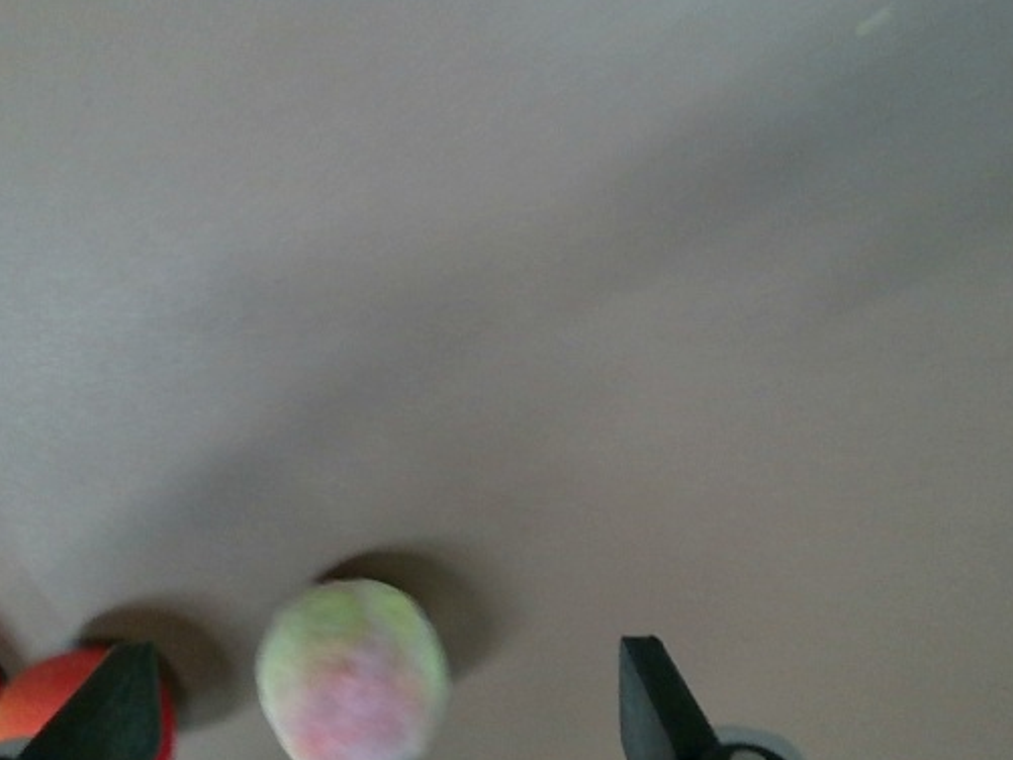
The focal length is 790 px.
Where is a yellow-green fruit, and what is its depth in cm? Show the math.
Position in the image: (352, 678)
Endpoints: (271, 722), (438, 638)
Span in the image = sqrt((438 - 271)^2 + (722 - 638)^2) = 187 px
Real span ≈ 7.1 cm
Distance from the camera = focal length * real span / span in the image = 790 * 7.1 / 187 = 30.0 cm
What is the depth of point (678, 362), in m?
0.297
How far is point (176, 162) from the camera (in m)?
0.289
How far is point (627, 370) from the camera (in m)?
0.299
